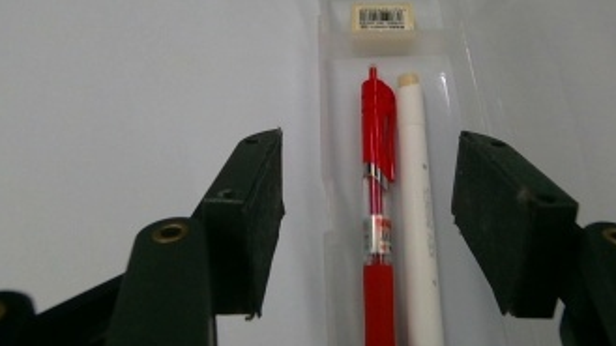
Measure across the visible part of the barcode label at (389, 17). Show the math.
Physical size ≈ 3.1 cm
Endpoints: (352, 17), (412, 17)
Apparent size = 412 − 352 = 60 px
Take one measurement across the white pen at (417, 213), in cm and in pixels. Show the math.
Physical size ≈ 1.2 cm
Endpoints: (402, 215), (432, 213)
Apparent size = √((432 − 402)² + (215 − 213)²) = 30 px
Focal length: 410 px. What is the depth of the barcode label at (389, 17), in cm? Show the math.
Depth = focal length × physical size / apparent size = 410 × 3.1 / 60 = 21.2 cm
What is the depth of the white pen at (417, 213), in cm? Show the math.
Depth = focal length × physical size / apparent size = 410 × 1.2 / 30 = 16.4 cm
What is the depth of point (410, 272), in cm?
16.0
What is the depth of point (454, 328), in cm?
16.0
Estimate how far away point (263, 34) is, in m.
0.225
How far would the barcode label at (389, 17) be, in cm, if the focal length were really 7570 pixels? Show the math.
Depth = focal length × physical size / apparent size = 7570 × 3.1 / 60 = 391.1 cm
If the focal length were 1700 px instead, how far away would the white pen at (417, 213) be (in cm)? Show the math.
Depth = focal length × physical size / apparent size = 1700 × 1.2 / 30 = 68.0 cm
